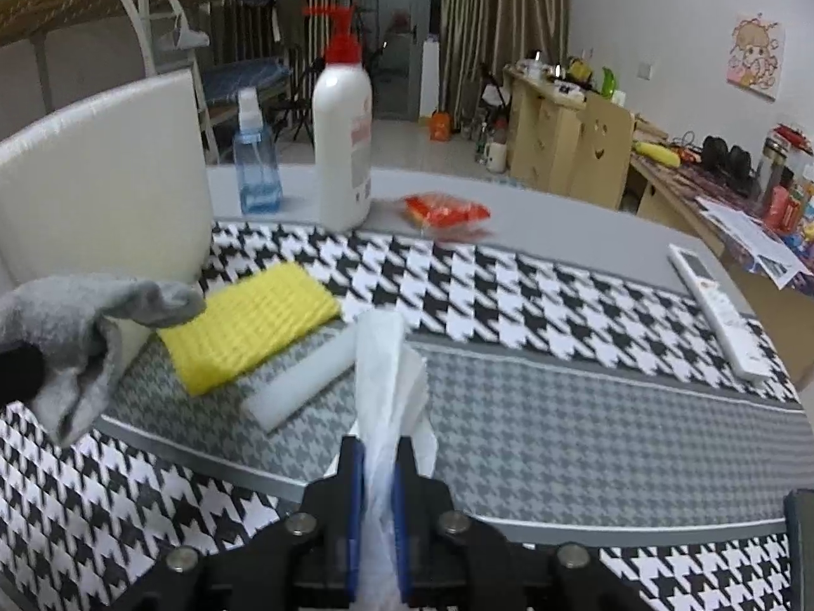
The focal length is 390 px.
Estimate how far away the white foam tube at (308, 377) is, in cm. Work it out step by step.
Physical span: about 2.1 cm
Edges: (296, 362), (320, 392)
Span in pixels = sqrt((320 - 296)^2 + (392 - 362)^2) = 38 px
Distance from the camera = focal length * physical span / span in pixels = 390 * 2.1 / 38 = 21.6 cm
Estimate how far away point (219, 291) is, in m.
0.279
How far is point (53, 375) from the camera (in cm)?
8.9
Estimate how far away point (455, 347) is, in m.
0.240
